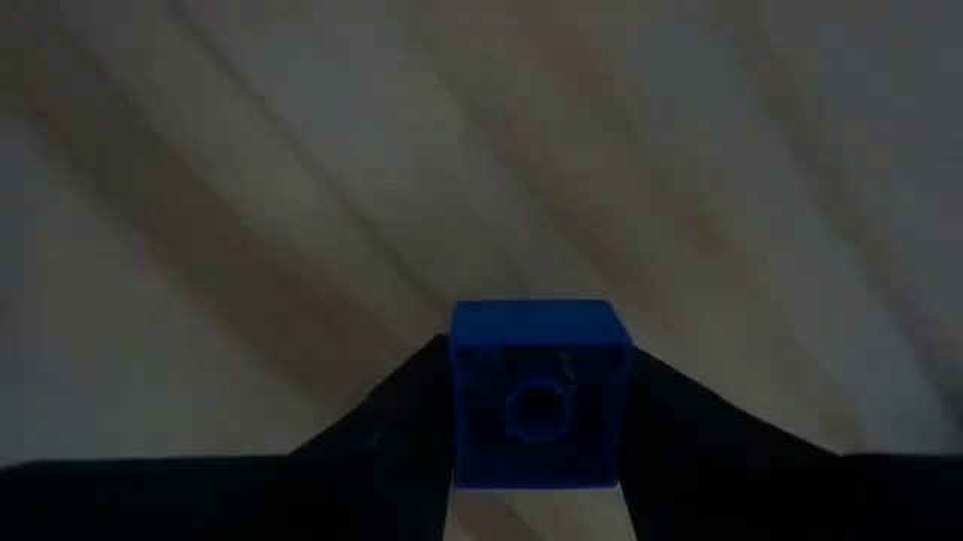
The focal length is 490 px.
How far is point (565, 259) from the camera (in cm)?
12.2
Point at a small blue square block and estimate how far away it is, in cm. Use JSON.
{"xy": [539, 352], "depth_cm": 8.3}
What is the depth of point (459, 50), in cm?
11.2
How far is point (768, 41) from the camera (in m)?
0.109
